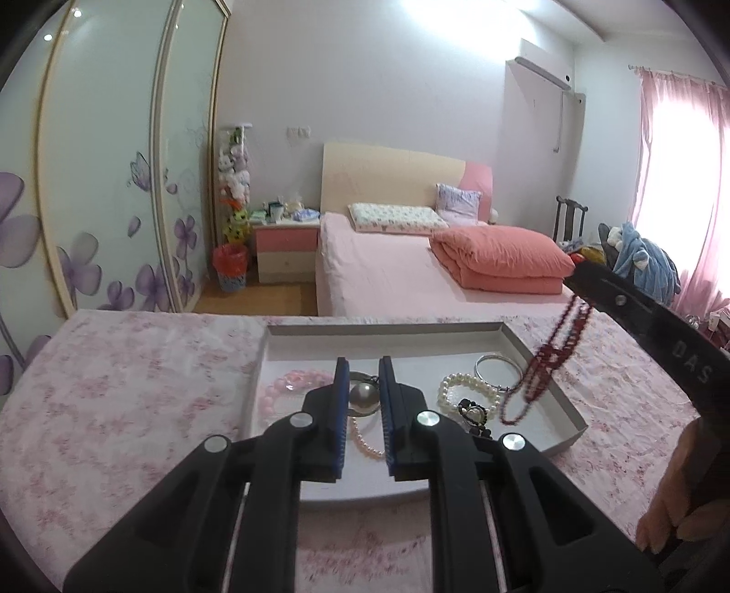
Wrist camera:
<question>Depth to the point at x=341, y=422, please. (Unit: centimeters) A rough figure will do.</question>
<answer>About 8 cm.</answer>
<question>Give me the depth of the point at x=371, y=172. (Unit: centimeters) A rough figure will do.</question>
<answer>Looks like 200 cm.</answer>
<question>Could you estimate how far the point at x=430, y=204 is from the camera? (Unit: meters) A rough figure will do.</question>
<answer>Roughly 2.18 m.</answer>
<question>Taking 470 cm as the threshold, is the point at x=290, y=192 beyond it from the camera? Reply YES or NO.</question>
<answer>NO</answer>
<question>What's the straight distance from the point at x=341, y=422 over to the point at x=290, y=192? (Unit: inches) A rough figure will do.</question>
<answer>They're about 87 in apart.</answer>
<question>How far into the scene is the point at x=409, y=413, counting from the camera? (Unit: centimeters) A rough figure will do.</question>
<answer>8 cm.</answer>
